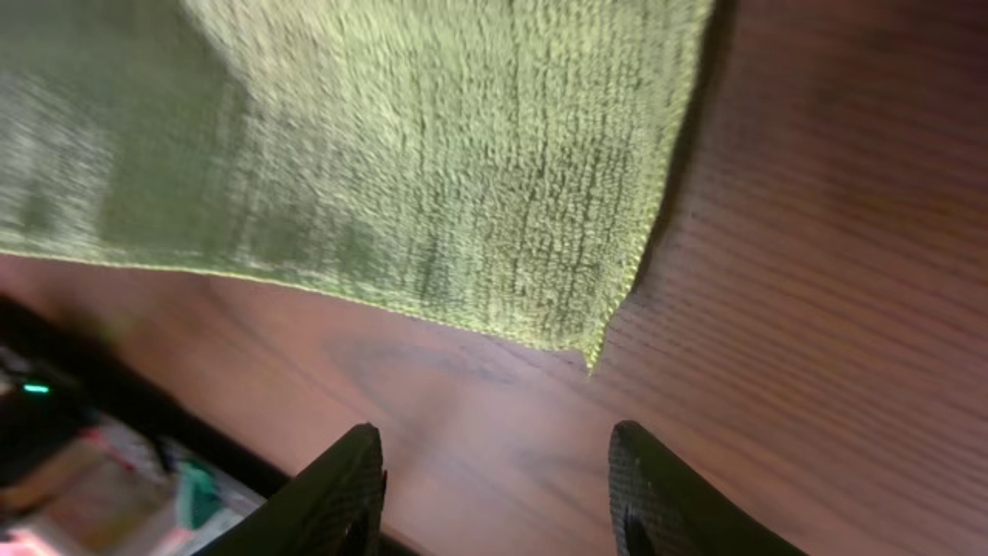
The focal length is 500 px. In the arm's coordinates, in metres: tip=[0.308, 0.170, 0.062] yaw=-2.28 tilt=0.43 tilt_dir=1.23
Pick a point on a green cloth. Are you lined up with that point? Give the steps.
Green cloth: pixel (395, 153)
Where the gripper would land: (577, 286)
Offset right in the picture ≈ -0.064 m
Offset up in the picture ≈ 0.027 m
Picture right, in the arm's axes = (cos(yaw), sin(yaw)) = (cos(-2.28), sin(-2.28)) = (-0.651, -0.759)
Picture up, in the arm's axes = (-sin(yaw), cos(yaw)) = (0.759, -0.651)
Move = offset right * picture right + offset up * picture up = -0.064 * (-0.651, -0.759) + 0.027 * (0.759, -0.651) = (0.062, 0.031) m
Target = tip + move = (0.308, 0.170) + (0.062, 0.031) = (0.370, 0.201) m
Length of the move = sqrt(0.062^2 + 0.031^2) = 0.069 m
Lined up (within 0.02 m)? 0.069 >= 0.02, so no
